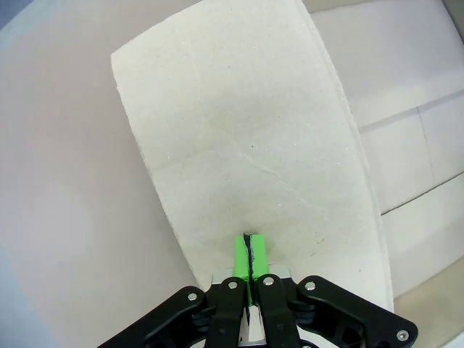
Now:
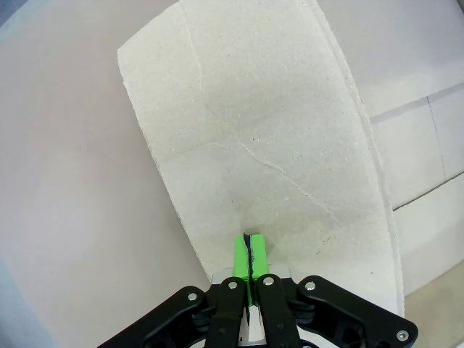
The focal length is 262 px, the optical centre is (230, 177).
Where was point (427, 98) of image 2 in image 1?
[417, 108]
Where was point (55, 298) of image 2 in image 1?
[55, 296]
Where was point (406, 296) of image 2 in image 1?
[397, 297]
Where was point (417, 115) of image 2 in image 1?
[407, 124]
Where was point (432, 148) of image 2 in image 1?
[421, 155]
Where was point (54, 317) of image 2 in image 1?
[54, 315]
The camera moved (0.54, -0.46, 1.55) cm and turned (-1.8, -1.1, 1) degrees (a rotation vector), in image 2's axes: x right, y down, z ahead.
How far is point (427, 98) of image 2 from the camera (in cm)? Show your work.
Match in image 1: (417, 108)
Lens distortion: too large to triangulate
Depth ≈ 20.5 cm
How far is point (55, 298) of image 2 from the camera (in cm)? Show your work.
Match in image 1: (55, 296)
Lens distortion: too large to triangulate
Depth ≈ 28.8 cm
